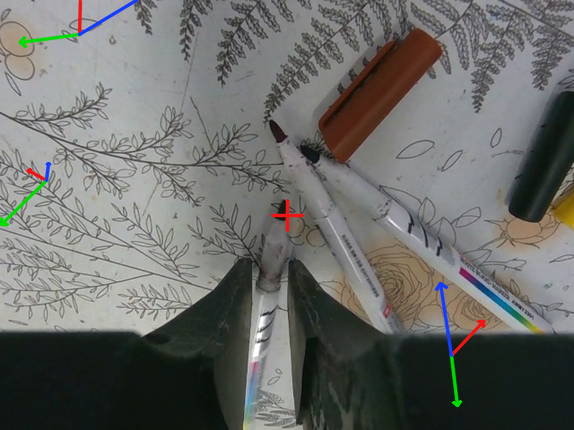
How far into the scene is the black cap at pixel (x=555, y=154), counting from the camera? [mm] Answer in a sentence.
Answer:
The z-distance from the camera to the black cap at pixel (x=555, y=154) is 121 mm.
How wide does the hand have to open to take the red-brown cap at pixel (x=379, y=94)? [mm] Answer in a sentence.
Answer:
The physical width of the red-brown cap at pixel (x=379, y=94) comes out to 14 mm.
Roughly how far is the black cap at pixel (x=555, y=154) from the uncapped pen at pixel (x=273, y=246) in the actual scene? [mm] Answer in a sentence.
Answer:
A straight line from the black cap at pixel (x=555, y=154) to the uncapped pen at pixel (x=273, y=246) would be 96 mm long.
